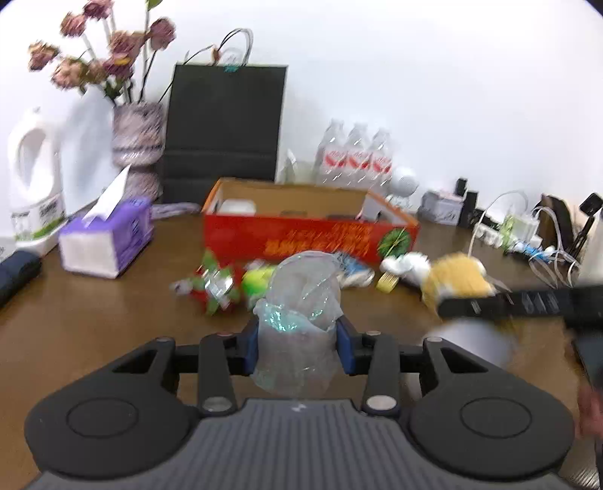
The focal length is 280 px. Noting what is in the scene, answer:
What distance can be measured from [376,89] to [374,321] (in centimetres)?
59.2

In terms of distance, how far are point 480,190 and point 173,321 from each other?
915mm

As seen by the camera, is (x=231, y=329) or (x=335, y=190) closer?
(x=231, y=329)

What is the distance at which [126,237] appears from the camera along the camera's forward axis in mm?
316

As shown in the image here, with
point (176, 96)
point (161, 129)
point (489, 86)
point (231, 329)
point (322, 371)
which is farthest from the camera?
point (489, 86)

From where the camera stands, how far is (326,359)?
126 mm

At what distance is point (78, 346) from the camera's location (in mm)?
193

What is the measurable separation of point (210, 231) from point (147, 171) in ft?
1.087

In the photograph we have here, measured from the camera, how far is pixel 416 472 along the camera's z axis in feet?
0.119

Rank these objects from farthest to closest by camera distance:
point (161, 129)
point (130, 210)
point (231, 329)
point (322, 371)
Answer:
point (161, 129), point (130, 210), point (231, 329), point (322, 371)

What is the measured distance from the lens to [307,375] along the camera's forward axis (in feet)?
0.413

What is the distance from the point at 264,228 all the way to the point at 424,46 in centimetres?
68.1

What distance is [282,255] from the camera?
386 millimetres

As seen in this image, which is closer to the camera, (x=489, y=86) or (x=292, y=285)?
(x=292, y=285)

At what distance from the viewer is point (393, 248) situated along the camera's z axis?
1.340ft

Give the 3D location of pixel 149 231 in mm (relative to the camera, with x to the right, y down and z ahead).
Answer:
(-235, -32, 390)

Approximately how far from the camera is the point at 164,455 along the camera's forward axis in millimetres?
39

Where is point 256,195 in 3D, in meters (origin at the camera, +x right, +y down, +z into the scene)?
(-0.090, -0.115, 0.560)

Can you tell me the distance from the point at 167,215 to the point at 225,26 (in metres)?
0.476

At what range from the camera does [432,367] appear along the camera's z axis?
75mm

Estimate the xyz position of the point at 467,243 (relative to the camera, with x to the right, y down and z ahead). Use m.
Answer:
(0.396, -0.021, 0.587)

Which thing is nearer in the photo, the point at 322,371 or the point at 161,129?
the point at 322,371

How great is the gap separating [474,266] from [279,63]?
2.033ft
